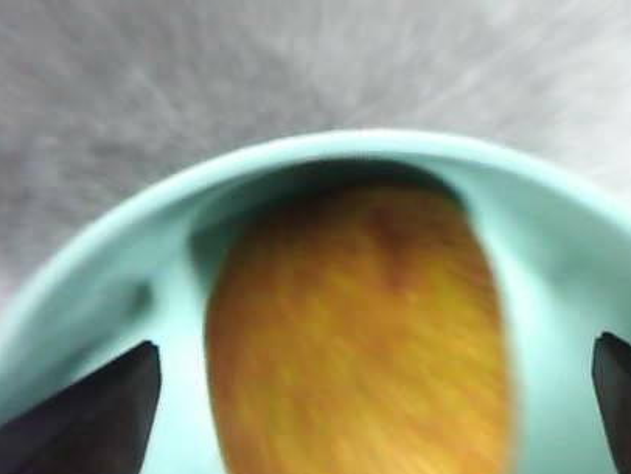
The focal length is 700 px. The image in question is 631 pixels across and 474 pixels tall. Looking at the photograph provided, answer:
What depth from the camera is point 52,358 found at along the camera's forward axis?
0.118 metres

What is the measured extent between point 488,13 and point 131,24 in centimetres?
7.2

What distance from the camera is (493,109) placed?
0.482 feet

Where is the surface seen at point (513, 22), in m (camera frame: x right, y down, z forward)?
(0.041, -0.045, 0.141)

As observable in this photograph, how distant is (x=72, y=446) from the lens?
9.8cm

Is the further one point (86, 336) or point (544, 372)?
point (544, 372)

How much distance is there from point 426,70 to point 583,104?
0.035 meters

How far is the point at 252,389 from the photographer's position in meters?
0.121

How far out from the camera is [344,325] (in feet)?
0.380

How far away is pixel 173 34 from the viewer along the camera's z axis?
0.466 ft

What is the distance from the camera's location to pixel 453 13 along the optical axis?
0.141m

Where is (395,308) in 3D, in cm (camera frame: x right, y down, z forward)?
(1.3, 1.2, 11.5)

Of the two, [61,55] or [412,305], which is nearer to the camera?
[412,305]

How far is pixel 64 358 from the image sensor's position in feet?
0.401

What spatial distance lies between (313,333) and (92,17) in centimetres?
7.7

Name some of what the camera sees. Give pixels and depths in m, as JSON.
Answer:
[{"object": "golden fruit", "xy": [361, 358], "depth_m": 0.115}, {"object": "mint-green bowl", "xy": [602, 264], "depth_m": 0.151}]

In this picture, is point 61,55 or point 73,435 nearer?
point 73,435
